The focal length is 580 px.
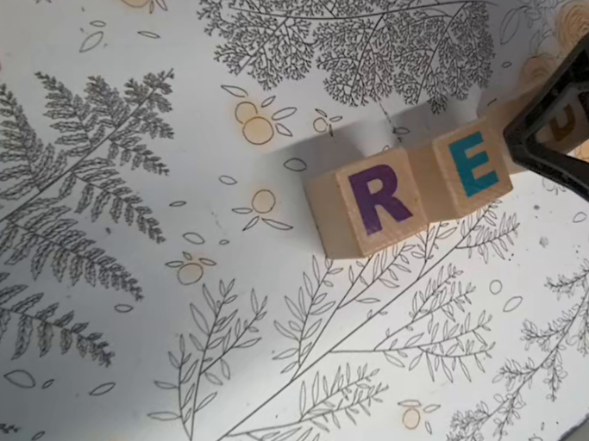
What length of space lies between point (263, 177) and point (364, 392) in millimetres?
84

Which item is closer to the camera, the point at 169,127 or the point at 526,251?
the point at 169,127

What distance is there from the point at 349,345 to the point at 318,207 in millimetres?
51

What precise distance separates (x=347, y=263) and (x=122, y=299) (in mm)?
80

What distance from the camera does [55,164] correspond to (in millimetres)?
193

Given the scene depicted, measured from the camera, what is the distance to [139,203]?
0.20m

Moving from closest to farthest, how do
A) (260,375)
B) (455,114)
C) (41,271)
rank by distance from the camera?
1. (41,271)
2. (260,375)
3. (455,114)

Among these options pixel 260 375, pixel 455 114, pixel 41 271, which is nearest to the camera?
pixel 41 271

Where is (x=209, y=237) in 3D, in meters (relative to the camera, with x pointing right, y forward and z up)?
(-0.028, 0.207, -0.005)

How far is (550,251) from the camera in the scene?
0.849ft

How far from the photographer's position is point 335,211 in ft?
0.66

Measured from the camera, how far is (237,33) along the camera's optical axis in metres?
0.21

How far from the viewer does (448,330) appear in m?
0.24

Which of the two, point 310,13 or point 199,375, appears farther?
point 310,13

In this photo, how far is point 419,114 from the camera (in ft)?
0.79

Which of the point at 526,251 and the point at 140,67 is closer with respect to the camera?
the point at 140,67

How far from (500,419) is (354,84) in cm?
14.4

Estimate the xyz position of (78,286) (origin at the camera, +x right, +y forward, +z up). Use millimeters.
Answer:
(-65, 193, -18)

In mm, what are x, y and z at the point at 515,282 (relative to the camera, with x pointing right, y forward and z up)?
(99, 250, -25)

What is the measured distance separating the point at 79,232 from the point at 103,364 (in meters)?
0.04

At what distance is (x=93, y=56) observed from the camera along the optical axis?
0.20 m

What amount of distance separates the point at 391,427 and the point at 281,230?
8.2 centimetres

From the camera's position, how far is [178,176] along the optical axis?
0.20 meters
